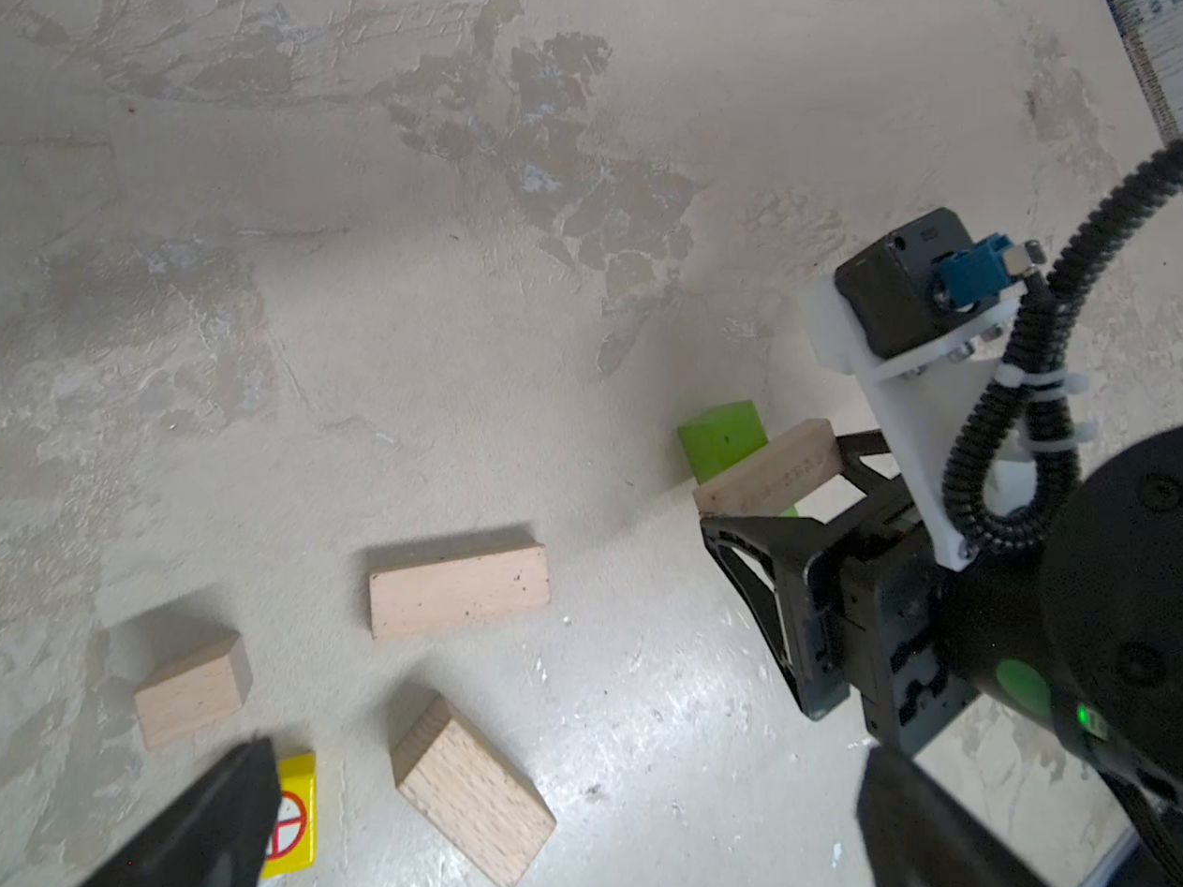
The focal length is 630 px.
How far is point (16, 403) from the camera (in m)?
0.235
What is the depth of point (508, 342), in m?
0.302
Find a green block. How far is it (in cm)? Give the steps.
Position in the image: (719, 436)
Endpoints: (687, 457), (759, 415)
Apparent size = √((759 - 687)² + (457 - 415)²) = 83 px
Actual size ≈ 4.0 cm
Depth = focal length × actual size / apparent size = 630 × 4.0 / 83 = 30.4 cm
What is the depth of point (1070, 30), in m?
0.496
